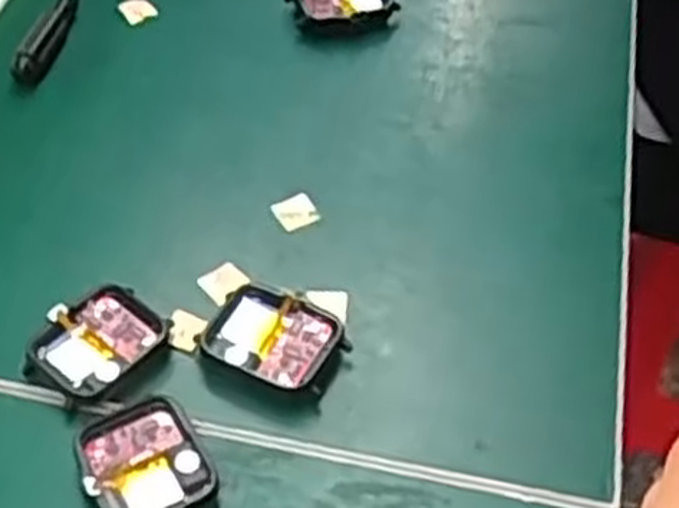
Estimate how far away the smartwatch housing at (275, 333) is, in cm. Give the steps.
Endpoints: (209, 322), (332, 378)
Real size ≈ 4.7 cm
Size in pixels = √((332 − 209)² + (378 − 322)²) = 135 px
Focal length ≈ 1090 px
Distance from the camera = focal length × real size ÷ size in pixels = 1090 × 4.7 ÷ 135 = 37.9 cm
